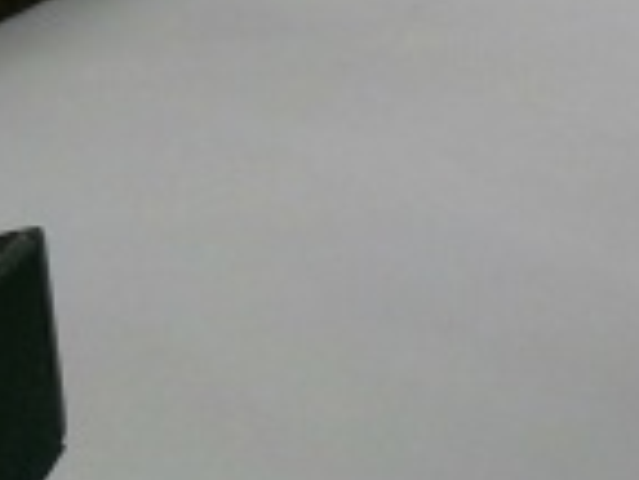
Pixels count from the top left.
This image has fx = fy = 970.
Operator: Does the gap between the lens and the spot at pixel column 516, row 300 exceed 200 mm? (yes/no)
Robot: yes
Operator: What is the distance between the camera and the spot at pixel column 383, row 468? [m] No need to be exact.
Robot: around 0.26 m
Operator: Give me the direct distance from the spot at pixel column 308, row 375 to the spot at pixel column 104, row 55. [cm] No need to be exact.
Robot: around 24 cm
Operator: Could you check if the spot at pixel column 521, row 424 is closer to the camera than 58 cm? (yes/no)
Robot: yes
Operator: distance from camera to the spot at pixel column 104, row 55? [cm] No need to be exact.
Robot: around 47 cm
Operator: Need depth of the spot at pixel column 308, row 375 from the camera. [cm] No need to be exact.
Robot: around 29 cm
